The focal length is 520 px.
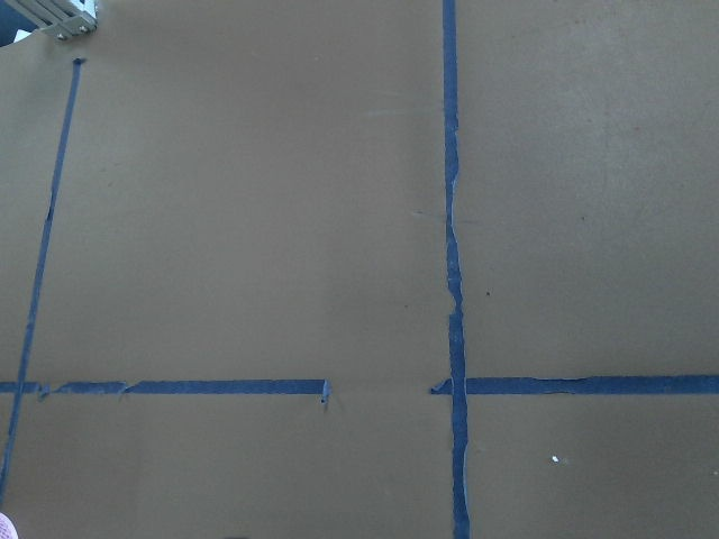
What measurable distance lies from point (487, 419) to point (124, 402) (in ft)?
0.946

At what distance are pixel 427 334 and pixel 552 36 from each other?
0.224 meters

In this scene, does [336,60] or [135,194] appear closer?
[336,60]

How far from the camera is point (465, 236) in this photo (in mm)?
348

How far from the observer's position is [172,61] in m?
0.502

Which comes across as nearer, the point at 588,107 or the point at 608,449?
the point at 608,449

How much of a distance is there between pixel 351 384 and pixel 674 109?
0.269 m

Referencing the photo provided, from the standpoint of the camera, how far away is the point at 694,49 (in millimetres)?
323

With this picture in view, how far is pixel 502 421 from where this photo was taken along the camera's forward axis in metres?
0.310

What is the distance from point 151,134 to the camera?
0.487 metres

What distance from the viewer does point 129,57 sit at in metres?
0.528

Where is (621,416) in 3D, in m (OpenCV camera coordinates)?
(0.145, 0.082, 0.288)

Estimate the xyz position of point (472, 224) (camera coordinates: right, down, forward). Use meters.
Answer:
(0.075, -0.029, 0.348)

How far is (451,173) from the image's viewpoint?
1.193 feet

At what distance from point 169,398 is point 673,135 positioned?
0.396m

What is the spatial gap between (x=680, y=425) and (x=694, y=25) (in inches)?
9.70

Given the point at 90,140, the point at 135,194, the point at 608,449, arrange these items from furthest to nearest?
1. the point at 90,140
2. the point at 135,194
3. the point at 608,449

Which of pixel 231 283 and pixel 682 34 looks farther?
pixel 231 283

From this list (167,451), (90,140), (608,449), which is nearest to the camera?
(608,449)

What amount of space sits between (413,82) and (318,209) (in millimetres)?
120

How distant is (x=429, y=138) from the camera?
37.7 centimetres

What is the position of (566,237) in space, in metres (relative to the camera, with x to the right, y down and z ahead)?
(0.128, -0.019, 0.323)

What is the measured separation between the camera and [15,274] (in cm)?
51.0
